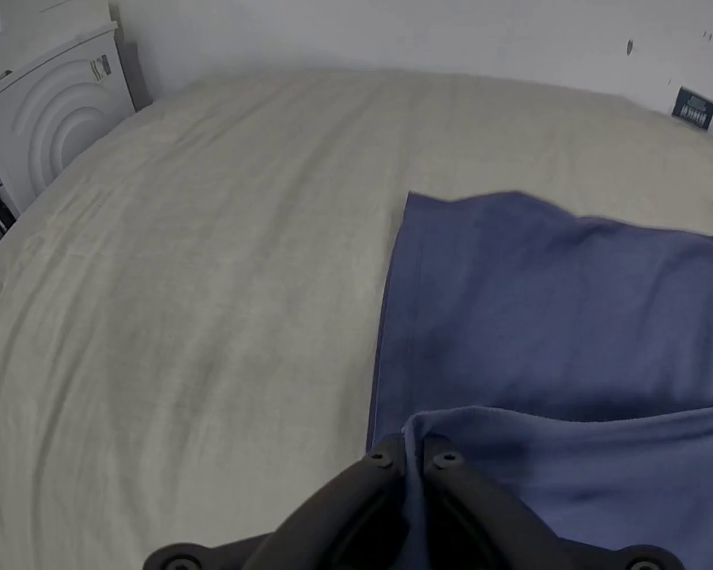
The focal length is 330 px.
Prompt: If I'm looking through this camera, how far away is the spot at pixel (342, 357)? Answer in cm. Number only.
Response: 20.1

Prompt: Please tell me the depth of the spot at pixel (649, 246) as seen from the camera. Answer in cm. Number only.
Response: 22.4

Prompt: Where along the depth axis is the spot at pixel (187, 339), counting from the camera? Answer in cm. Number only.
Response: 22.3

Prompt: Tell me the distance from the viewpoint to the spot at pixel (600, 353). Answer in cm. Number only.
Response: 17.2

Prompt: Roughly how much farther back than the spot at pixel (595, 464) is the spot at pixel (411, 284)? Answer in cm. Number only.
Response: 10.9

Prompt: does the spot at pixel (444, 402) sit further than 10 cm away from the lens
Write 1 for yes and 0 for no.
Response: 1

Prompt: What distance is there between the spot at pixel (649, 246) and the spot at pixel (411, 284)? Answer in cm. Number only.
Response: 24.2

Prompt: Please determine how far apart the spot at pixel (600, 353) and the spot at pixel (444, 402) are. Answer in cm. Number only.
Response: 11.4

